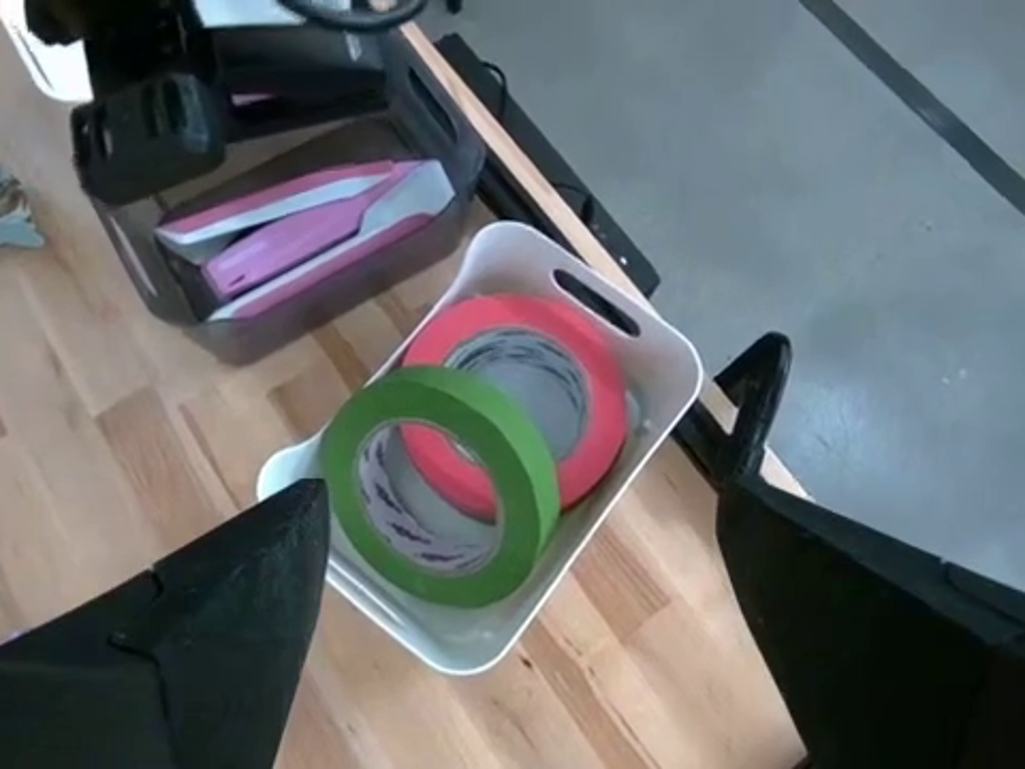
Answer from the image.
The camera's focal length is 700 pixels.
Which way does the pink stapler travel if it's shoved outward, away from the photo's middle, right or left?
left
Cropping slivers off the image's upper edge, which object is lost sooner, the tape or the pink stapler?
the pink stapler
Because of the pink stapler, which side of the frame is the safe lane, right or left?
right
